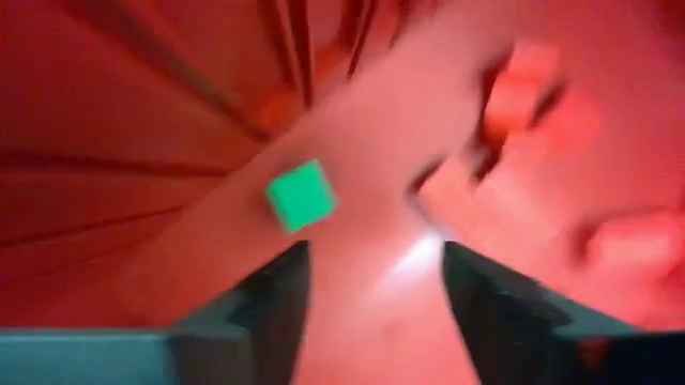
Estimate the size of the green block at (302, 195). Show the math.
Actual span ≈ 3.4 cm
Edges: (274, 210), (329, 183)
Apparent span = sqrt((329 - 274)^2 + (210 - 183)^2) = 61 px
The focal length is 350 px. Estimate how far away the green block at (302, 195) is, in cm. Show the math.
Depth = focal length * actual span / apparent span = 350 * 3.4 / 61 = 19.5 cm
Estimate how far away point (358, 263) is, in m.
0.233
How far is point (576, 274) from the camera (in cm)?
24.5
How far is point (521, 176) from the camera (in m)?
0.223
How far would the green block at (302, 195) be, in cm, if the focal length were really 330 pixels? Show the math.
Depth = focal length * actual span / apparent span = 330 * 3.4 / 61 = 18.4 cm
